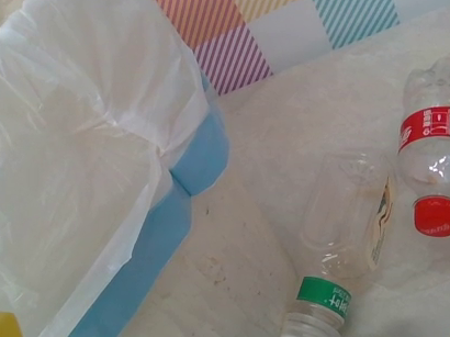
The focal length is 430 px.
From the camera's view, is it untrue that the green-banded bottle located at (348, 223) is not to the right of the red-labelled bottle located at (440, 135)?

no

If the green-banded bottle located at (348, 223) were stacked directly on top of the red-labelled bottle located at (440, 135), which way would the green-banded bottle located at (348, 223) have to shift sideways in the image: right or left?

right

